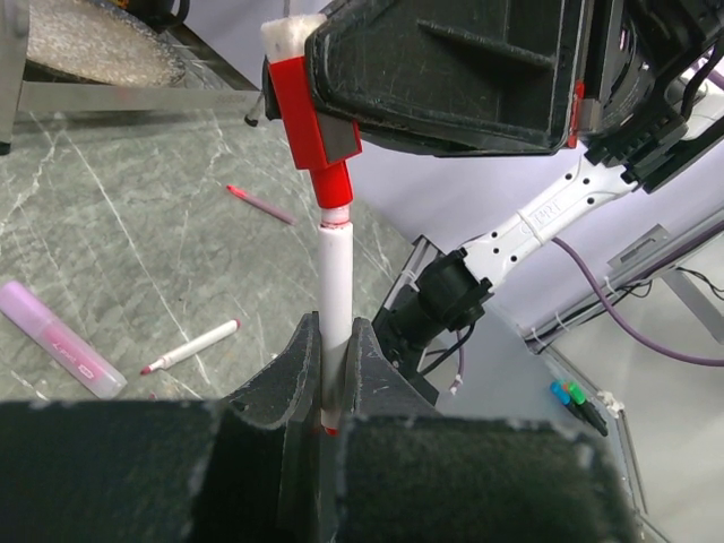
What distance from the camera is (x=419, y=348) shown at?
0.603 metres

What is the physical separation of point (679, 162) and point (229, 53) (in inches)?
29.56

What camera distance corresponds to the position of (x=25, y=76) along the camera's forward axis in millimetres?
422

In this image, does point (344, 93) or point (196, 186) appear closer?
point (344, 93)

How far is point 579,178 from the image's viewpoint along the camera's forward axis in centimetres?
47.5

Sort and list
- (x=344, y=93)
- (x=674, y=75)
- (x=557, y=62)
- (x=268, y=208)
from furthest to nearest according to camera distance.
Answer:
(x=268, y=208) > (x=674, y=75) > (x=557, y=62) > (x=344, y=93)

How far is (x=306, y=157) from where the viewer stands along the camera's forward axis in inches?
3.85

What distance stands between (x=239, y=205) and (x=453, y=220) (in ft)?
1.367

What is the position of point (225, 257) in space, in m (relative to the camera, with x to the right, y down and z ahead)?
(-0.157, -0.020, 0.516)

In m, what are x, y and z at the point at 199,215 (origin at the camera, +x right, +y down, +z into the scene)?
(-0.194, -0.071, 0.533)

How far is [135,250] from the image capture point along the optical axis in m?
0.444

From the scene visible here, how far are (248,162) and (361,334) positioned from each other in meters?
0.600

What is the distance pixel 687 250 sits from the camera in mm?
692

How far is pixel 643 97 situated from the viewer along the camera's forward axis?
0.208 meters

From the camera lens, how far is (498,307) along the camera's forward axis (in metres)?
0.874

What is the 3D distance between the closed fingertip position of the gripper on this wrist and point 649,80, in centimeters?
18.8

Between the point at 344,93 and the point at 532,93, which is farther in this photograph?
the point at 532,93

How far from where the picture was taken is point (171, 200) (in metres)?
0.519

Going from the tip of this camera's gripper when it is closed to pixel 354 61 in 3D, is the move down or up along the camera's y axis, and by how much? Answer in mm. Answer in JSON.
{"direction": "up", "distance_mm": 63}

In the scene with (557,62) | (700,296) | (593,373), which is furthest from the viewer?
(593,373)

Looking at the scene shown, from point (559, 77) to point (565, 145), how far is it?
0.76 inches

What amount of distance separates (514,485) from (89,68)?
24.32 inches

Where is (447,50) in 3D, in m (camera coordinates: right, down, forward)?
(0.022, -0.057, 0.112)

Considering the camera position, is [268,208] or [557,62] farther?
[268,208]

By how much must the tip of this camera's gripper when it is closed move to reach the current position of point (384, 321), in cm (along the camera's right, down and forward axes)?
(3.8, 4.7, 45.6)

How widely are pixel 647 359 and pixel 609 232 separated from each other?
33.3cm

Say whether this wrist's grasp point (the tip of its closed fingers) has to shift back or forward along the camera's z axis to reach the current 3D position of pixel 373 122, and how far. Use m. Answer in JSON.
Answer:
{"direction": "back", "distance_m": 0.044}
